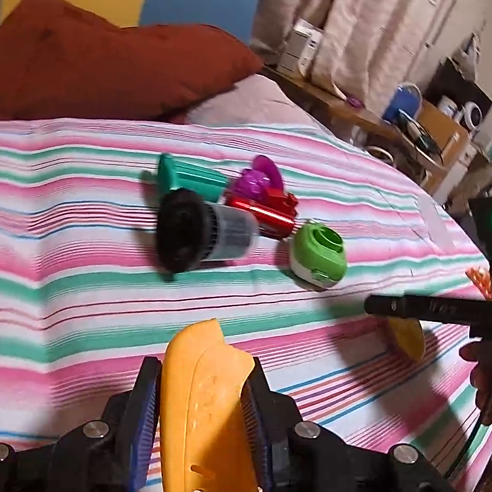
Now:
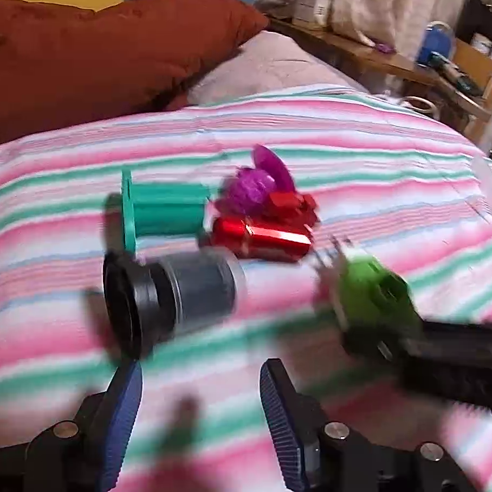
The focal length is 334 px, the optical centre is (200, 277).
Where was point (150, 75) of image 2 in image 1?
[165, 92]
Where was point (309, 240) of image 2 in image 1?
[293, 223]
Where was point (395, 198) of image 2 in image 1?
[352, 214]
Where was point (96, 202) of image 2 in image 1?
[134, 174]
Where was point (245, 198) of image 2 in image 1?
[247, 189]
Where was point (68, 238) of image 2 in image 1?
[114, 193]
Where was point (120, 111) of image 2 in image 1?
[135, 117]
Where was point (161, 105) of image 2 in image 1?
[165, 120]
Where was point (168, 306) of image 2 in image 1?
[214, 234]
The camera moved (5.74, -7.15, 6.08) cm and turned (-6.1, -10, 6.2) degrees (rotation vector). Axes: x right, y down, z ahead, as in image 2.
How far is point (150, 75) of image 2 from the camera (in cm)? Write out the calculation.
Same point in image 1: (165, 92)
Lens distortion: too large to triangulate
Depth by eye: about 39.3 cm
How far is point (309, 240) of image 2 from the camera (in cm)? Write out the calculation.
Same point in image 1: (293, 223)
Lens distortion: too large to triangulate
Depth by eye: about 22.6 cm
